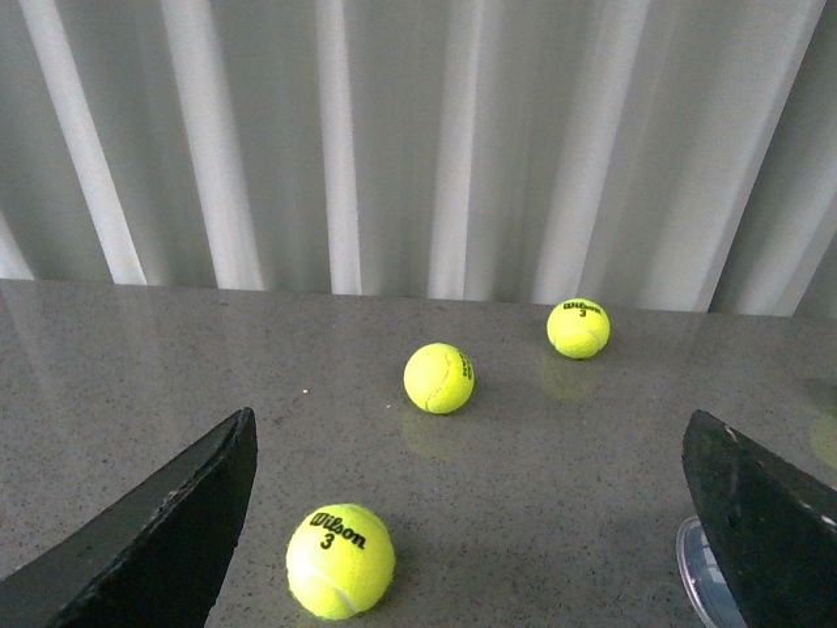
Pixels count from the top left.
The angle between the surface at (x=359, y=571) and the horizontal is 56 deg.
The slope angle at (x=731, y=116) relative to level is 86 deg.
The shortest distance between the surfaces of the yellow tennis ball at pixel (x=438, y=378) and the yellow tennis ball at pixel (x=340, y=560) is 16 cm.
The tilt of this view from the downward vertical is 60 deg.
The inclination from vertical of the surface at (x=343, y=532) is 80 deg.
